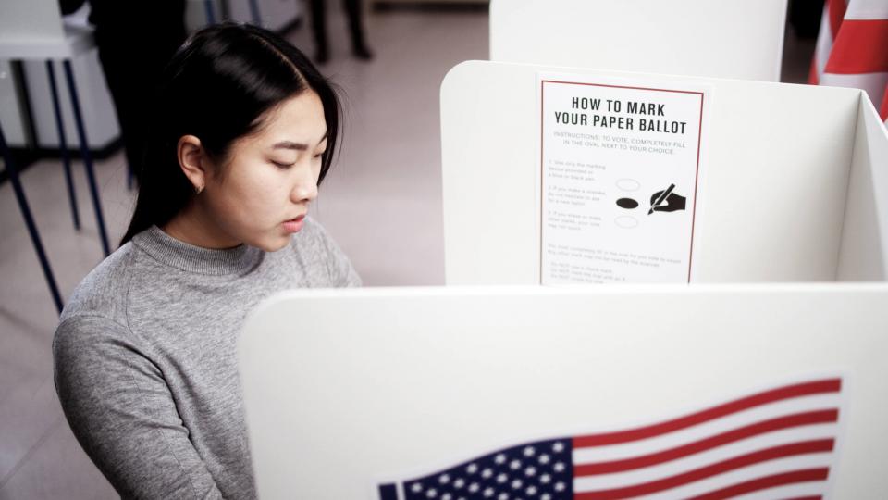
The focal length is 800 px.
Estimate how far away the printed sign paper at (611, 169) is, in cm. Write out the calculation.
Endpoints: (622, 85), (622, 282)
Actual span ~ 26.4 cm
Span in pixels = 282 - 85 = 197 px
Depth = focal length * actual span / span in pixels = 800 * 26.4 / 197 = 107.2 cm
